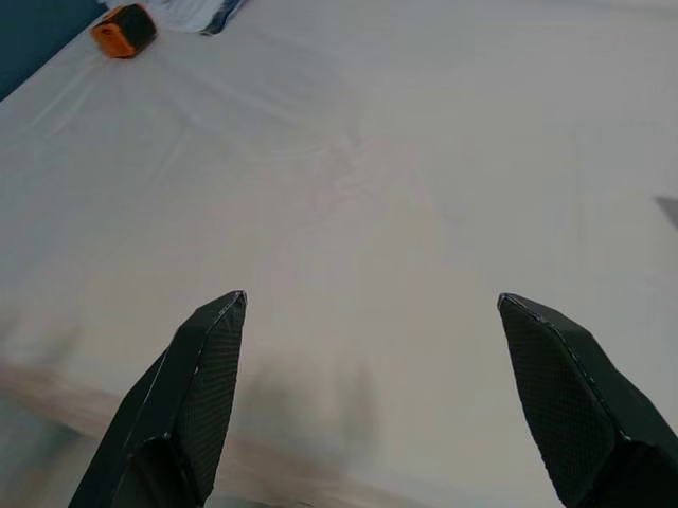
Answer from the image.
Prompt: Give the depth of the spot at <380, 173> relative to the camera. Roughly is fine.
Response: 48 cm

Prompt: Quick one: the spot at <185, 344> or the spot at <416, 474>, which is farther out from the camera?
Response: the spot at <416, 474>

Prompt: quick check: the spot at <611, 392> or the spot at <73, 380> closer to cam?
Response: the spot at <611, 392>

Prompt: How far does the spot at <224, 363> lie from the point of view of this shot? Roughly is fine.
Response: 9 cm

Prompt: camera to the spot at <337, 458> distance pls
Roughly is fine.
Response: 32 cm

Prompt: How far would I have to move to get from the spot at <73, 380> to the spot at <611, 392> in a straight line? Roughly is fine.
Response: 43 cm

